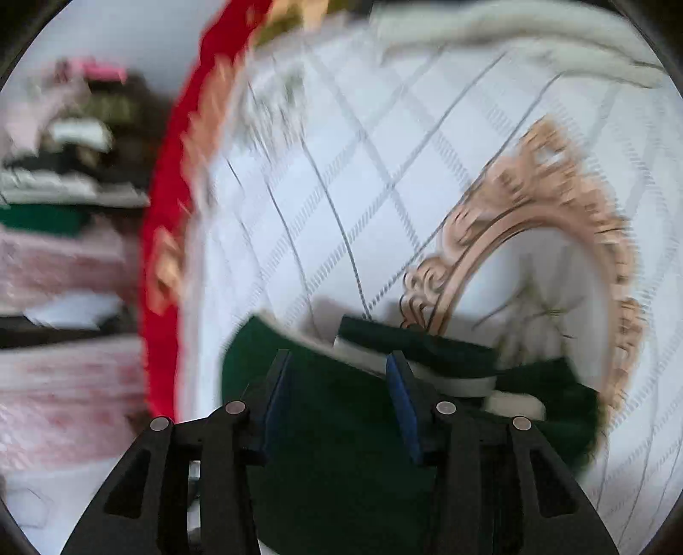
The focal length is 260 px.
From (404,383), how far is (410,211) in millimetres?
108

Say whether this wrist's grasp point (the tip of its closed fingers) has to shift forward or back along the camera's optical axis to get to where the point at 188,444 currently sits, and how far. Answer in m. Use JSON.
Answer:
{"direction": "back", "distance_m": 0.072}

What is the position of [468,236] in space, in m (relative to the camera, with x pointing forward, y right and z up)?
(0.137, 0.072, 0.033)

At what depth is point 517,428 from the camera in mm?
57

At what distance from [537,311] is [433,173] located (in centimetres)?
10.3

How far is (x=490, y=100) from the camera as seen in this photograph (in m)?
0.122

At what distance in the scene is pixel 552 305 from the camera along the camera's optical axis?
111 millimetres

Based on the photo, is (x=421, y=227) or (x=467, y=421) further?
(x=421, y=227)

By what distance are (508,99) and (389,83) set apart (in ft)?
0.307

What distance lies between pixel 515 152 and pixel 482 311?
3.98 inches

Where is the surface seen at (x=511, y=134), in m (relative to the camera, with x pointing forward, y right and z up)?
(0.118, 0.106, 0.100)

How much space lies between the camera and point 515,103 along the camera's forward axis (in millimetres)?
113

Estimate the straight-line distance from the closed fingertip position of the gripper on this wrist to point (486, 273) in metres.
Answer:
0.092

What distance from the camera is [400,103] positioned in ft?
0.506

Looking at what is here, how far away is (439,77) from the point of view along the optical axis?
13.8 centimetres

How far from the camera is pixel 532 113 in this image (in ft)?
0.354

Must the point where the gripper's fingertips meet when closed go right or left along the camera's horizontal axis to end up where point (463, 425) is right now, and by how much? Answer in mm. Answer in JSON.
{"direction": "right", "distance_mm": 33}

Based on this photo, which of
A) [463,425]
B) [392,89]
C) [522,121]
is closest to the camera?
[463,425]

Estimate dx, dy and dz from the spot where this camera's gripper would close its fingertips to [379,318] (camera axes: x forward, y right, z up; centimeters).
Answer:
(3.6, 2.2, 2.0)

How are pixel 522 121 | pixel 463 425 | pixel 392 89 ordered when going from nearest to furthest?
pixel 463 425
pixel 522 121
pixel 392 89

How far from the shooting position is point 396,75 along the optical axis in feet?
0.505

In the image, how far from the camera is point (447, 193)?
0.142 meters

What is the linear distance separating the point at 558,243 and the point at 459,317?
0.074 m

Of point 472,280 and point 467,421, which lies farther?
point 472,280

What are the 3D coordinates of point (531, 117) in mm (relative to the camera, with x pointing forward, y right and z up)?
(109, 122, 114)

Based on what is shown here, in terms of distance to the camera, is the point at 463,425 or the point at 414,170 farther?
the point at 414,170
